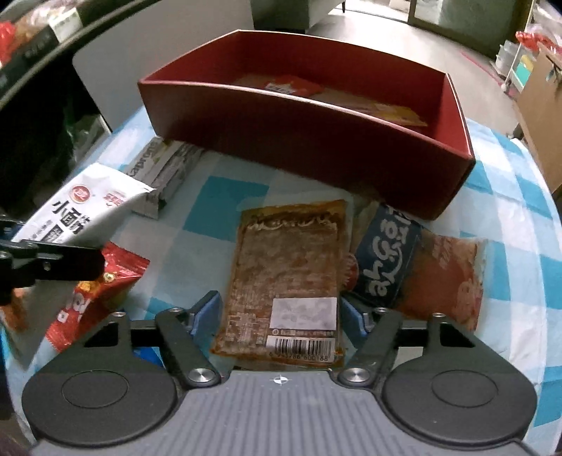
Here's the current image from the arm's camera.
Need the closer of the spot at x=418, y=312 and the spot at x=254, y=139 to the camera.
spot at x=418, y=312
Would you say the spot at x=124, y=96 is behind the spot at x=463, y=193, depth-wise, from the camera's view? Return a boolean.
True
The spot at x=470, y=310 and the spot at x=205, y=168: which of them is farther from the lens?
spot at x=205, y=168
Measure how far the spot at x=418, y=312 and the spot at x=124, y=96 are from each other. I need it in cm. Roughly is fine. Just the number.
54
Judging from the image, how far is the spot at x=183, y=202 from the spot at x=205, y=168? I need it in cm. Roughly is fine. Just the number.
4
